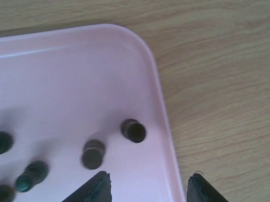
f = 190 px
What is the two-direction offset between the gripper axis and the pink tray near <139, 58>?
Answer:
Left 0.010 meters, then up 0.048 meters.
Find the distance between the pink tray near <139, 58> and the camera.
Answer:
Approx. 0.151 meters.
